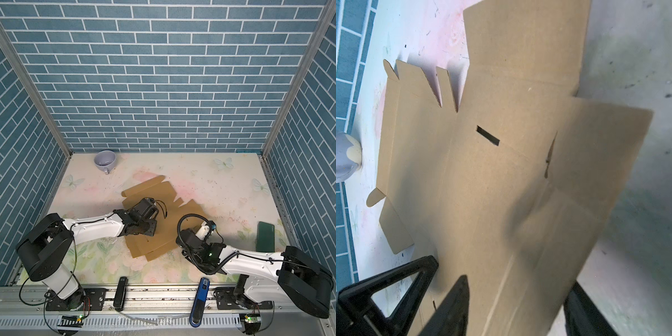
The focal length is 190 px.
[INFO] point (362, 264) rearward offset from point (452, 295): 45.9 cm
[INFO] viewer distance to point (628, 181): 10.1 cm
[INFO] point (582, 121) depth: 10.1 cm
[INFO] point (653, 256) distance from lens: 9.2 cm
